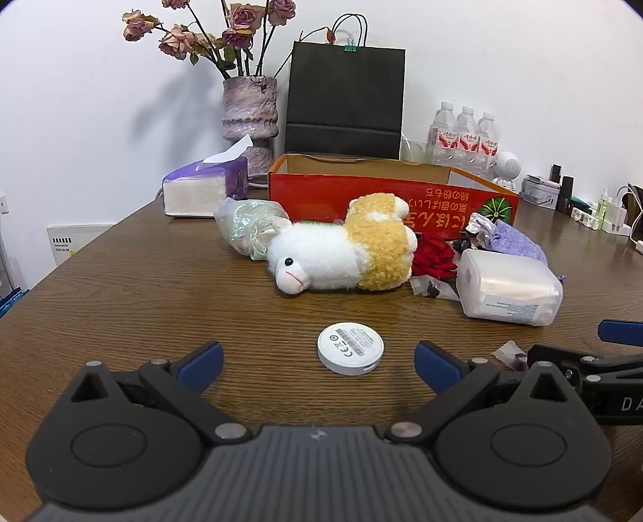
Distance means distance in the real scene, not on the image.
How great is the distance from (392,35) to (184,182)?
0.643 meters

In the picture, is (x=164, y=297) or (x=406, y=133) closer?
(x=164, y=297)

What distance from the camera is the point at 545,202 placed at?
692mm

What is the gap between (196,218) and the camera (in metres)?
0.406

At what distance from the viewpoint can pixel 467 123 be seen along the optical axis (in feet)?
2.145

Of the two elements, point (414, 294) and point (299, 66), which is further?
point (299, 66)

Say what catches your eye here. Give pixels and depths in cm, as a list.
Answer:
- white round disc (351,347): 17.6 cm
- iridescent bag (249,224): 26.3 cm
- frosted plastic box (508,286): 19.7 cm
- red cardboard box (321,194): 32.8 cm
- tissue pack (205,188): 38.2 cm
- purple drawstring pouch (519,240): 29.7 cm

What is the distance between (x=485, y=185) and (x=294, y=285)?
0.373 metres

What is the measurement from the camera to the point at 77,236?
2.774ft

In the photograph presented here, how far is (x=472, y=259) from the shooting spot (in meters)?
0.225

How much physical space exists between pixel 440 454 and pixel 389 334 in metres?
0.157

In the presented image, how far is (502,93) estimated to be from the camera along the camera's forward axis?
628 mm

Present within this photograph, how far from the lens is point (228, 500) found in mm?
38

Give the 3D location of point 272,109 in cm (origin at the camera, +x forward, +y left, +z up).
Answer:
(60.9, 11.0, 36.4)

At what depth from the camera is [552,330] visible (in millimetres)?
204

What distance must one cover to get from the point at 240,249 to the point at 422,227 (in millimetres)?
215

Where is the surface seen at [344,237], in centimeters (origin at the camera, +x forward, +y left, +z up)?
(22.7, -1.7, 2.4)
